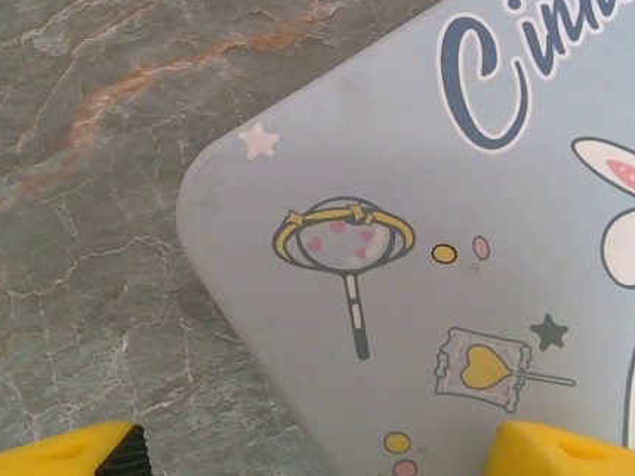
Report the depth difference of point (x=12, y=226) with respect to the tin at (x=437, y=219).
6.6 cm
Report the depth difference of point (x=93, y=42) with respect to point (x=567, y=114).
7.0 cm
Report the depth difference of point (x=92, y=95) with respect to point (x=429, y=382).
7.5 cm
